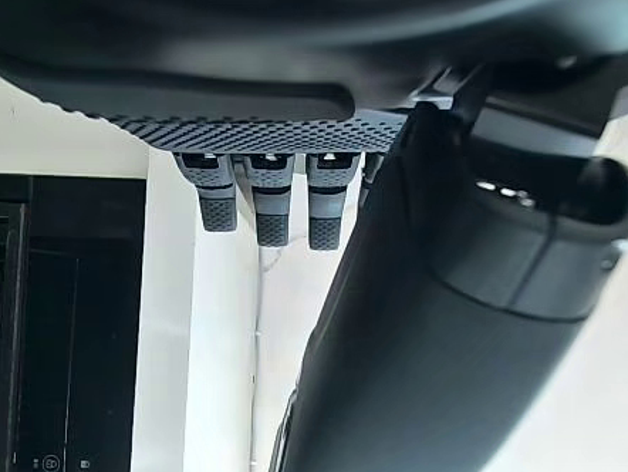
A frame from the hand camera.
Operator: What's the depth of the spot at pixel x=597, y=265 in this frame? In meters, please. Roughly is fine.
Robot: Roughly 0.05 meters from the viewpoint.
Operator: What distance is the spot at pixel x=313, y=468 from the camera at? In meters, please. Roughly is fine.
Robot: The camera is 0.08 meters from the spot at pixel x=313, y=468.
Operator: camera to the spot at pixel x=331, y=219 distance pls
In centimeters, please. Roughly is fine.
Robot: About 18 centimeters.
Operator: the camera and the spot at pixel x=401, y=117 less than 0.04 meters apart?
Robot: No
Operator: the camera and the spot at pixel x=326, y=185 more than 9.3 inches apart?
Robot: No
